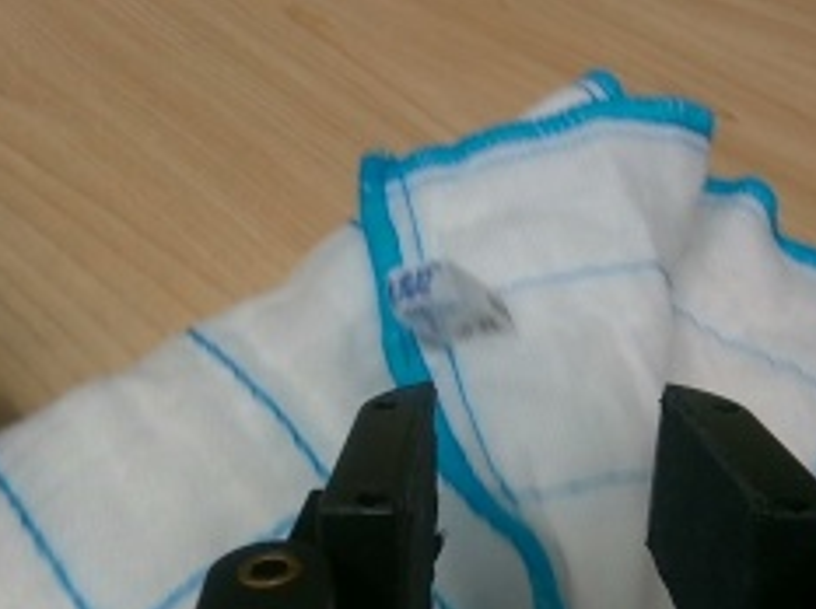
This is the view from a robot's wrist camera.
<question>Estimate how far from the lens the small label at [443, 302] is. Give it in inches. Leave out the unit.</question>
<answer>5.7</answer>
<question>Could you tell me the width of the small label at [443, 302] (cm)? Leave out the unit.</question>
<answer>1.9</answer>
